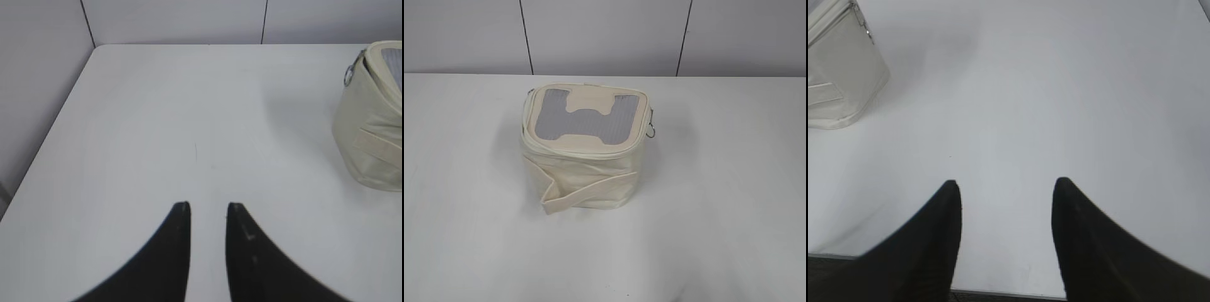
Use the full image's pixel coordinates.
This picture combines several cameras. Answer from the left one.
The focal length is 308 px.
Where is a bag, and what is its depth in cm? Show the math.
Location: (370, 125)
Opposite edges: (366, 47), (366, 186)
Apparent span = 186 - 47 = 139 px
Physical span ~ 18.2 cm
Distance = focal length * physical span / apparent span = 308 * 18.2 / 139 = 40.3 cm
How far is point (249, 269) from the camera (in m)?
0.075
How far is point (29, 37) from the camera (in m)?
0.479
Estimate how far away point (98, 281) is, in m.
0.338
